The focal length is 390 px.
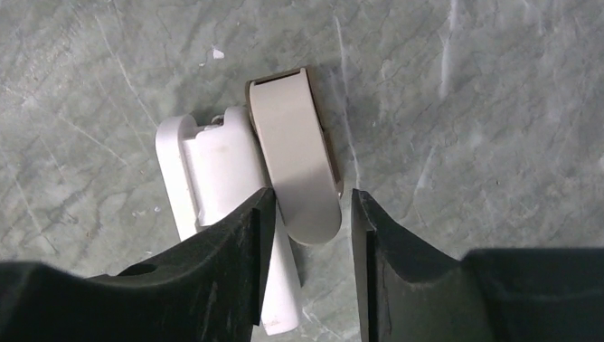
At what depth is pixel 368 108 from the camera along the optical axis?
17.1 centimetres

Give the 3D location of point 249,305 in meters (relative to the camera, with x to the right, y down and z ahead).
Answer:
(-0.015, 0.039, 0.116)

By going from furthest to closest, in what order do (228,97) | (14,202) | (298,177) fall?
(14,202), (228,97), (298,177)

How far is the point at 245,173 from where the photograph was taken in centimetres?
15.2

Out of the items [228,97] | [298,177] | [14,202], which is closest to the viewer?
[298,177]

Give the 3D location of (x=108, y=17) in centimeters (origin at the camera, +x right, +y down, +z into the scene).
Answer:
(-7.8, -6.2, 16.1)

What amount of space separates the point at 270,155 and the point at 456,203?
97 mm

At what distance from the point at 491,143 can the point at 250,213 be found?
11.8 centimetres

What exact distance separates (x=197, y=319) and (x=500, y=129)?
0.15 m

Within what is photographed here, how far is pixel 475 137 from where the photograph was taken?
0.17 m

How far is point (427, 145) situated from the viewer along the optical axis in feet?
0.58

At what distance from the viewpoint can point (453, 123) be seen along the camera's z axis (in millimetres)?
172

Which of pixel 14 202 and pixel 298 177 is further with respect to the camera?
pixel 14 202

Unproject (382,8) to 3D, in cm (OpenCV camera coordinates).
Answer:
(3.3, -6.7, 15.6)

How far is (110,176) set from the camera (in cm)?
18.6

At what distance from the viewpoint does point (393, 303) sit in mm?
68

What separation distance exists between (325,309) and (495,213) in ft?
0.33

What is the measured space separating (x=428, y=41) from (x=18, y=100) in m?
0.18

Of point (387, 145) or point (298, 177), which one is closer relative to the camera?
point (298, 177)

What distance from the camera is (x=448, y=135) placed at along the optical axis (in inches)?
6.84

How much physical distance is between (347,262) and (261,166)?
0.251ft

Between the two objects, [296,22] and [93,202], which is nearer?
[296,22]

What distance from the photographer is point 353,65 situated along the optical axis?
0.539 ft
